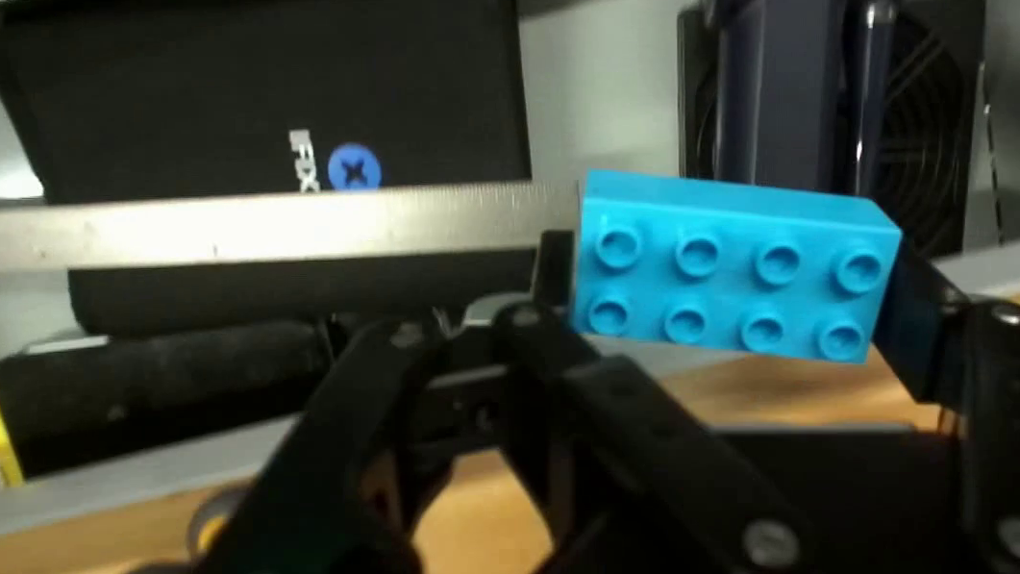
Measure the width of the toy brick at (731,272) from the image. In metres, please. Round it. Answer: About 0.04 m
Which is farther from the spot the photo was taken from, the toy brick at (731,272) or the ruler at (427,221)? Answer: The ruler
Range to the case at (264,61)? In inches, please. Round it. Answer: About 11 in
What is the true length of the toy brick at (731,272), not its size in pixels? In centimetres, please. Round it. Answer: About 7 cm
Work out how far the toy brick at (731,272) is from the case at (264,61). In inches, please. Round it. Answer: About 8 in
